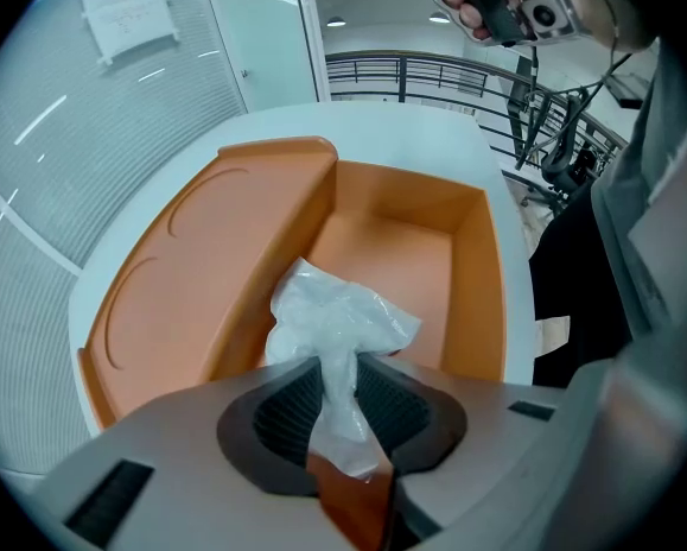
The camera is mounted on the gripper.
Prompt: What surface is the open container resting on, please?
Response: A white tabletop

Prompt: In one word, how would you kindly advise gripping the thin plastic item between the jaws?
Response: Gently

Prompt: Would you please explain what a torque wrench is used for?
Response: A torque wrench is used to tighten bolts or nuts to a specific torque.

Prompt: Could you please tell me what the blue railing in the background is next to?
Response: The railing in the background is actually dark rather than blue, and it stands beyond the white table near a glass door.

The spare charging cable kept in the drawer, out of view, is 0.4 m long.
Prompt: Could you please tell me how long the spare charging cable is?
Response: The spare charging cable is 0.4 m long.

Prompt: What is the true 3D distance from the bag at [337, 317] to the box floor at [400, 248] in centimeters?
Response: Around 8.3 cm

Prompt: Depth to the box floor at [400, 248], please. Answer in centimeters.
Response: Around 15.1 cm

